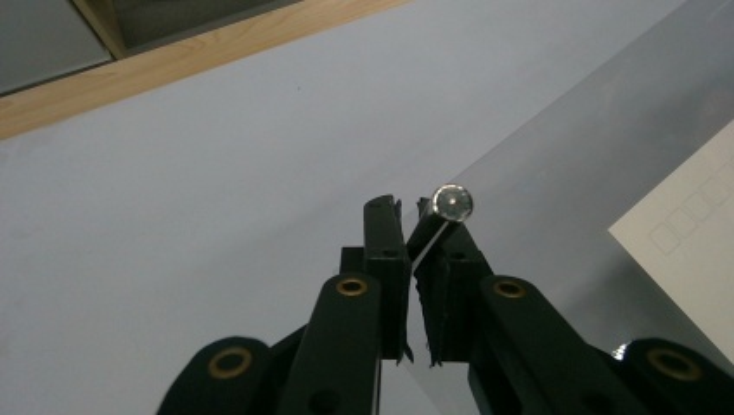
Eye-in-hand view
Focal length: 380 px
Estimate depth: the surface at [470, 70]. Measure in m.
Around 0.287 meters.
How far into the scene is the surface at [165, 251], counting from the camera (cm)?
Around 21.8 centimeters.
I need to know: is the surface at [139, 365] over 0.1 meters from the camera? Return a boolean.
True
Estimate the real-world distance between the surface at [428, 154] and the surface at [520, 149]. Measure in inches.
Around 2.4 inches.
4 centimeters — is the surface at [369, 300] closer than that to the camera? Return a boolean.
False
